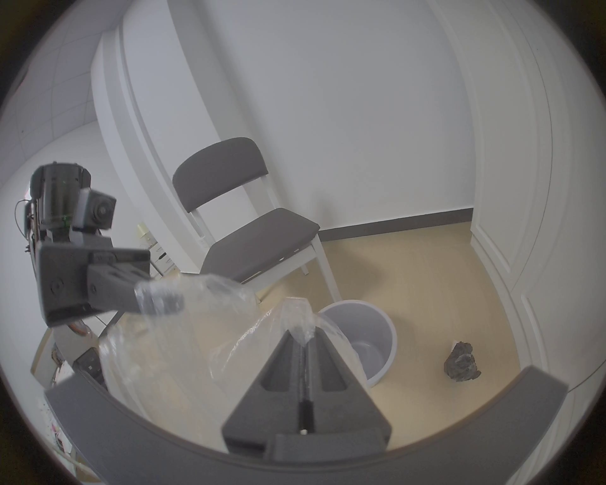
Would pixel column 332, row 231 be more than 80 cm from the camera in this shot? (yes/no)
yes

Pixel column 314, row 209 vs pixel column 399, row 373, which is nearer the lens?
pixel column 399, row 373

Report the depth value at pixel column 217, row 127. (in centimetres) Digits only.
63.4

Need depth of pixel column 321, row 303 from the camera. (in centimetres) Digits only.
74.7

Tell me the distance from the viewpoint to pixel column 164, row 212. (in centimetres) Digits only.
100.1

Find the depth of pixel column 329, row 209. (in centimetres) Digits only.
101.0

